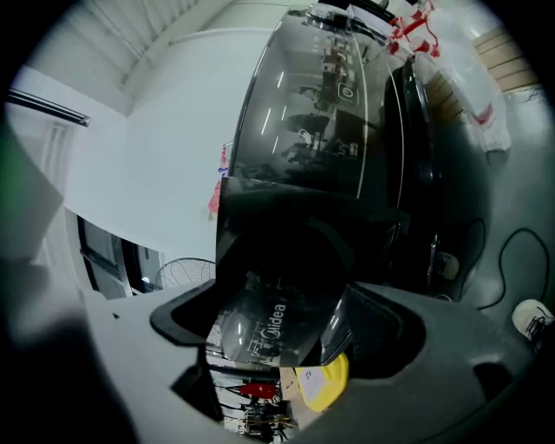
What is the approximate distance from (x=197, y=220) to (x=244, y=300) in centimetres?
97.6

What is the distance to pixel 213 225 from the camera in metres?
0.891

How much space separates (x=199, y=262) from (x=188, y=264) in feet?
0.287

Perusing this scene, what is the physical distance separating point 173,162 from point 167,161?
0.055m

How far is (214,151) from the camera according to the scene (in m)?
0.820

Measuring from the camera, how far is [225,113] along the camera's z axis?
0.783 metres

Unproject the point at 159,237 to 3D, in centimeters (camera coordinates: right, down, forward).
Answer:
(-98.7, 14.7, 85.4)

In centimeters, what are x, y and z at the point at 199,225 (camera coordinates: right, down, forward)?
(-58.8, 4.8, 88.0)

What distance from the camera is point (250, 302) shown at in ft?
0.282

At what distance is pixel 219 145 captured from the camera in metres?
0.817

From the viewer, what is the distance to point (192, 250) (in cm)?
89.4

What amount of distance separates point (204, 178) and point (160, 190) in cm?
40.1

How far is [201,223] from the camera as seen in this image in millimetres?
880

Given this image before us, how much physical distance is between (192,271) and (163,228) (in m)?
0.425

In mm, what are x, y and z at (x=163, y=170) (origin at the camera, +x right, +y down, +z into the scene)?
(-901, -385, 792)

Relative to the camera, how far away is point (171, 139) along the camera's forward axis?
76.3 centimetres

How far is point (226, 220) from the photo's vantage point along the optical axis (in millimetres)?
75
